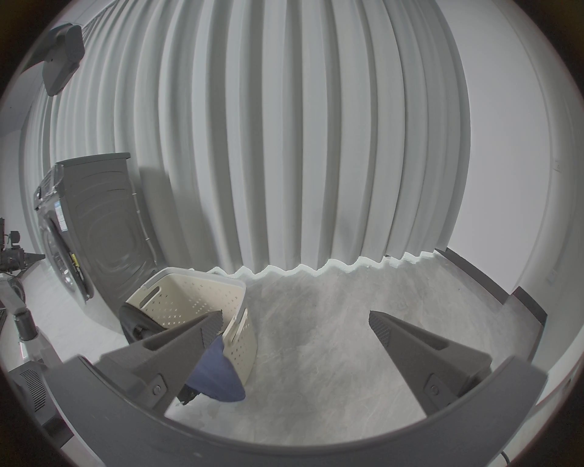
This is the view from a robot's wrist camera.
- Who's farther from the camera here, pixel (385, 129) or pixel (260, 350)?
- pixel (385, 129)
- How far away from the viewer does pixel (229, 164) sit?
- 775 millimeters
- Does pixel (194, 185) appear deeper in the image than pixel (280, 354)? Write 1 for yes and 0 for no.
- 1
